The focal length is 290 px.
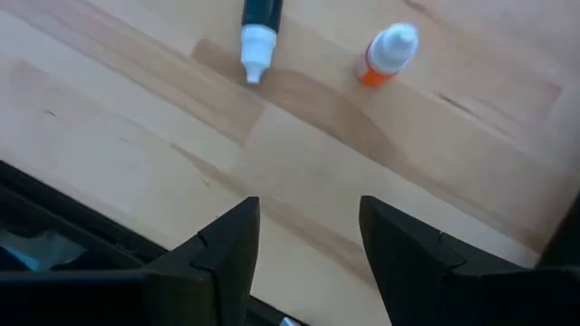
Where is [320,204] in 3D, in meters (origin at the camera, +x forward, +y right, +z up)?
(0.159, 0.017, -0.022)

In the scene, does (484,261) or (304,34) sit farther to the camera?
(304,34)

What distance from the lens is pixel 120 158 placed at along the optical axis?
0.156 m

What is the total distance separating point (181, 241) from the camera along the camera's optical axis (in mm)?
159

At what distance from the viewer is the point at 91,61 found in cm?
15.3

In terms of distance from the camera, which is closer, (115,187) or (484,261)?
(484,261)

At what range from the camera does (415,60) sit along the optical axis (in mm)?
156

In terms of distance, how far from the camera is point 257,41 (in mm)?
140

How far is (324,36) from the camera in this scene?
15.4cm

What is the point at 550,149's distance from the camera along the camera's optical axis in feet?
0.522

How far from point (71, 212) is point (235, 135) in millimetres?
98

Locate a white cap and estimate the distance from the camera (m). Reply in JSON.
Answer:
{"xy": [388, 52], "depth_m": 0.127}

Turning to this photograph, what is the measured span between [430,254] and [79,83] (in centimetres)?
17.8

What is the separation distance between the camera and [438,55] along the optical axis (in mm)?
156

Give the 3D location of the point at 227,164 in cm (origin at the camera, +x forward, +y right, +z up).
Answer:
(15.7, -3.2, -0.1)

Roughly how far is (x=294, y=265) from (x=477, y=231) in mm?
103

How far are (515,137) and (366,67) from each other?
92 mm
